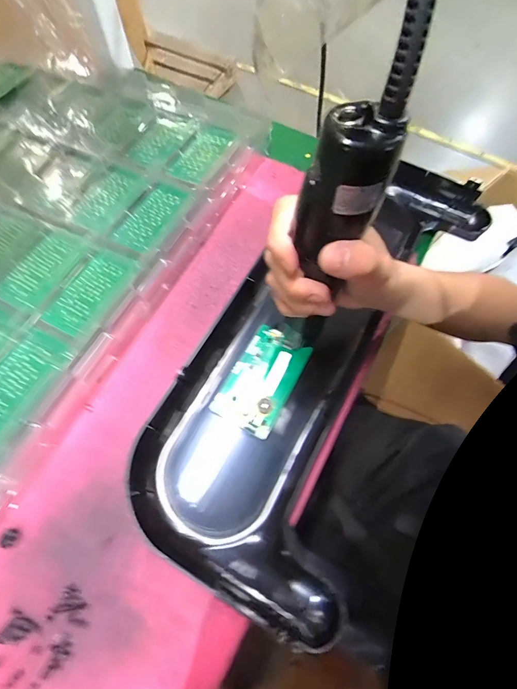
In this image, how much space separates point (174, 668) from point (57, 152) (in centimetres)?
57.4

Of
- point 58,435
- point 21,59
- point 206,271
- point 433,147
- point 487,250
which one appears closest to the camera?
point 58,435

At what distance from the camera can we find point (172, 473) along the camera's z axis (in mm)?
305

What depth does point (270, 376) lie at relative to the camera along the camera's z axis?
1.147 feet

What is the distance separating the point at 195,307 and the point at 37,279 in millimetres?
174

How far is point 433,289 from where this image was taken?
0.290 meters

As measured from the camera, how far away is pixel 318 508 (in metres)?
0.466

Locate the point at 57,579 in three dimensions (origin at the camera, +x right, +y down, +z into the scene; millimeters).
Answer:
(-167, 194, 283)

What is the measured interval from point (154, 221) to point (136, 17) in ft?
4.722

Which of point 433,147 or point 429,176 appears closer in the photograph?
point 429,176

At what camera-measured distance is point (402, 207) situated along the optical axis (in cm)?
43.7

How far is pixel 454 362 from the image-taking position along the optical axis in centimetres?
65.9

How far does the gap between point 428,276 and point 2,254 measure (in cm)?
44.8

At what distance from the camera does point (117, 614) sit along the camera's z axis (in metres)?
0.274

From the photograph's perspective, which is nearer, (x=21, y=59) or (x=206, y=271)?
(x=206, y=271)

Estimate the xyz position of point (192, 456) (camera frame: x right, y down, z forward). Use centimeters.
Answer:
(-6.1, 10.3, 31.7)

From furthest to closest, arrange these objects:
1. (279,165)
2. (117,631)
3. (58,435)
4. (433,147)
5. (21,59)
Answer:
(433,147) > (21,59) > (279,165) > (58,435) > (117,631)

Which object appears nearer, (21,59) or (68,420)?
(68,420)

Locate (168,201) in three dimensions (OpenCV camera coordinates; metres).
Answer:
(-0.111, -0.177, 0.417)

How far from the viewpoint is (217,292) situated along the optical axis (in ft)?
1.298

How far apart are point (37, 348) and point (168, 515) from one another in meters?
0.206

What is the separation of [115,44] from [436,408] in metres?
0.857

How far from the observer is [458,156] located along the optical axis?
1.543 m
